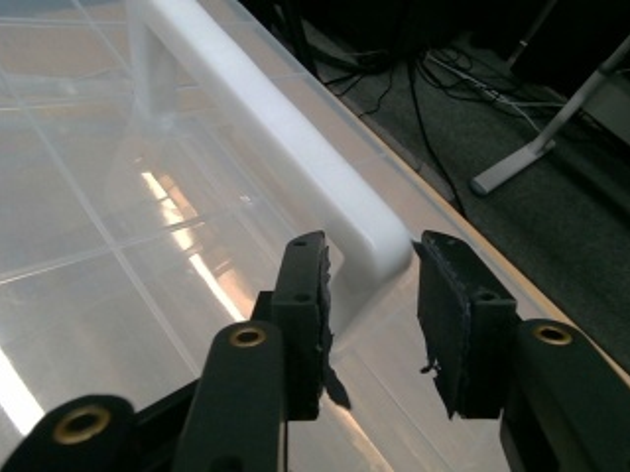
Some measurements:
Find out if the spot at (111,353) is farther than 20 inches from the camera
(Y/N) N
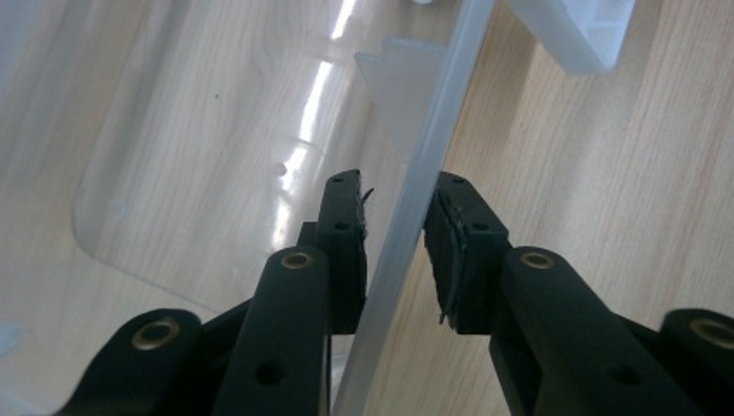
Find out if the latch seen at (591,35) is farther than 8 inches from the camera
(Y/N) N
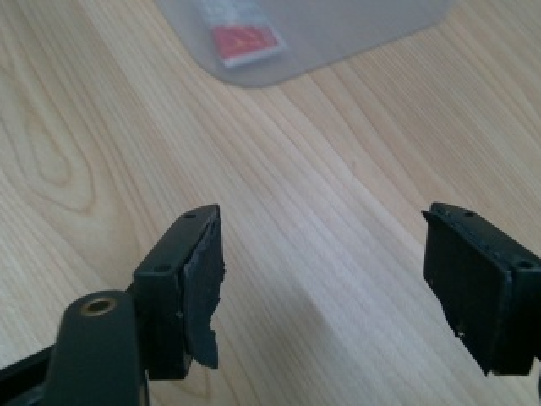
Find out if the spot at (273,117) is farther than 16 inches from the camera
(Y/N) N
